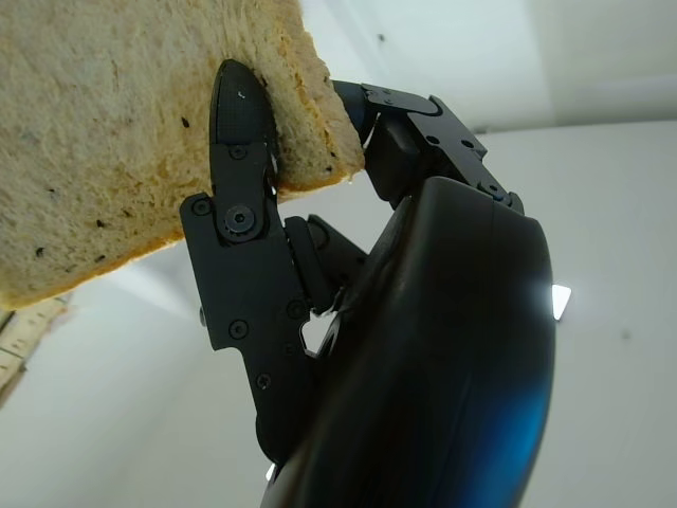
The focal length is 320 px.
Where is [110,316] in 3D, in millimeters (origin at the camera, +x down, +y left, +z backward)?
(577, 1899, -2752)

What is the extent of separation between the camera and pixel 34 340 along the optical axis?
237.6 centimetres

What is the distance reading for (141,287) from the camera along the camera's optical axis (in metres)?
2.91

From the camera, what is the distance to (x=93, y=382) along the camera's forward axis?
2.73 metres

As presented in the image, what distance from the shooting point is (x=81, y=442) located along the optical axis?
275.4cm

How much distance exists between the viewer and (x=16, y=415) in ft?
7.85

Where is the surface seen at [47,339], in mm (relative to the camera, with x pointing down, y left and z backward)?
(696, 2215, -2461)

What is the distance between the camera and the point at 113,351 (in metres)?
2.80

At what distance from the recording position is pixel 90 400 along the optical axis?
2742 millimetres

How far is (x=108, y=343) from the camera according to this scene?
9.081 feet

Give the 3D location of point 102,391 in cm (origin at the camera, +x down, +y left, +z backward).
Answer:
(124.3, 201.2, -279.2)

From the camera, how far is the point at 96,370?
2737 millimetres
